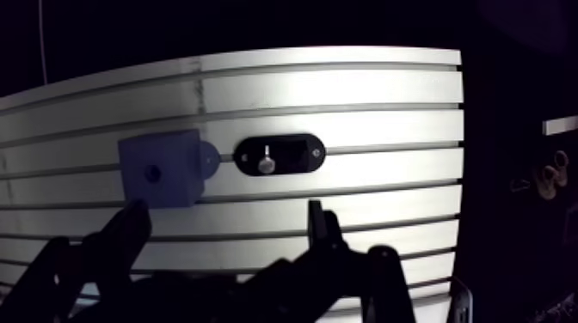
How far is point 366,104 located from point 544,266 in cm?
200.0

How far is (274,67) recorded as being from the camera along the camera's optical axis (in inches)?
14.62

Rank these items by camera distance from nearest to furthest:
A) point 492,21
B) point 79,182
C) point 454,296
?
point 79,182
point 454,296
point 492,21

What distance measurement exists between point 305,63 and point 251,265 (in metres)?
0.26

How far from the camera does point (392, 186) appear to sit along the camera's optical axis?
0.40m

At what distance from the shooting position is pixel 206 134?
0.38 meters

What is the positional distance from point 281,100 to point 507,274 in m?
1.82

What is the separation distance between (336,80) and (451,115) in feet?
0.51

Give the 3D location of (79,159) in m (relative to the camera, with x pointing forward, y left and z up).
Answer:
(0.379, 0.276, 0.015)

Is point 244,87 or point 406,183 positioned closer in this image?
point 244,87

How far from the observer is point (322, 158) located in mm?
376

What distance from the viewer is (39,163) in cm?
37.8

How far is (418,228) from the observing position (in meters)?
0.41

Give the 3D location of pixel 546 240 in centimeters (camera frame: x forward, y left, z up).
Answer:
(148.5, -156.7, -42.4)

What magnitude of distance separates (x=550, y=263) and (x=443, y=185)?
1923 millimetres

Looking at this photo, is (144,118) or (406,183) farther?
(406,183)

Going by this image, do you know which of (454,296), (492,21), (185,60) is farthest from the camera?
(492,21)

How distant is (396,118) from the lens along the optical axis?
0.38 metres

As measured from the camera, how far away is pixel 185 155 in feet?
1.04

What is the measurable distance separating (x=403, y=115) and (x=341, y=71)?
92 mm

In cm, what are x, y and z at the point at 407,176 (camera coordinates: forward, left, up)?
(39.4, -15.2, -0.8)

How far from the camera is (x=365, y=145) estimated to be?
388 millimetres
